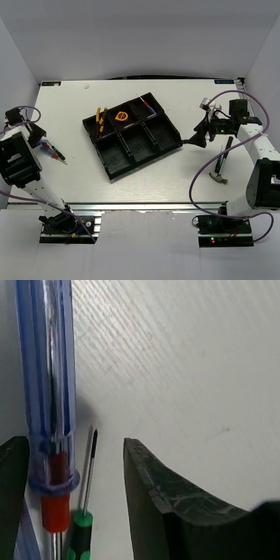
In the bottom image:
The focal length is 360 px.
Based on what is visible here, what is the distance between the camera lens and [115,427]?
17.7 centimetres

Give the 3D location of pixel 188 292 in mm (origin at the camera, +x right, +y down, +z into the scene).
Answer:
(21, -58, 162)

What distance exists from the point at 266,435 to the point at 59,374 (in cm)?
13.8

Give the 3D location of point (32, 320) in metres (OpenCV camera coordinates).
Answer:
(-0.040, -0.038, 0.128)

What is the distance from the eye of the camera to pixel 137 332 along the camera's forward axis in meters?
0.160

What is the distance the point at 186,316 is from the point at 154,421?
0.054 m

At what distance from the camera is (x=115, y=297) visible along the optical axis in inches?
5.88

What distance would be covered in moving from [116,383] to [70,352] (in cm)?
3.3

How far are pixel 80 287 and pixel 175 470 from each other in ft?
0.370

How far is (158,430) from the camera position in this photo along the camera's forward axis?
0.618ft

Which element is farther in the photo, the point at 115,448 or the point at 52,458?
the point at 115,448

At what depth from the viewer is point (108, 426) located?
17.5 centimetres

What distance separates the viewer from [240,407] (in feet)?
0.674

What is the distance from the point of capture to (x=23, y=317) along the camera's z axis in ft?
0.423

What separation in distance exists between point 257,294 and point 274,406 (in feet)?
0.221

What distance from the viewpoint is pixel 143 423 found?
0.599 ft

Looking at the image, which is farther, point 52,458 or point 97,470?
point 97,470

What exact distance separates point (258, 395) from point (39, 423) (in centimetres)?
12.5

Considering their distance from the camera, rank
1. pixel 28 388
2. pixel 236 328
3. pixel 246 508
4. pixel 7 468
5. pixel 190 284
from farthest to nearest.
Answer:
pixel 246 508, pixel 236 328, pixel 190 284, pixel 28 388, pixel 7 468

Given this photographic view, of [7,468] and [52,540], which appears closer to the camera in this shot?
[7,468]

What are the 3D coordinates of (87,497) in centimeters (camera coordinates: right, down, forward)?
(-2.8, 4.0, 18.6)

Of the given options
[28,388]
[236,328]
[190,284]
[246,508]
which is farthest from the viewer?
[246,508]

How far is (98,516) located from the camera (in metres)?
0.196
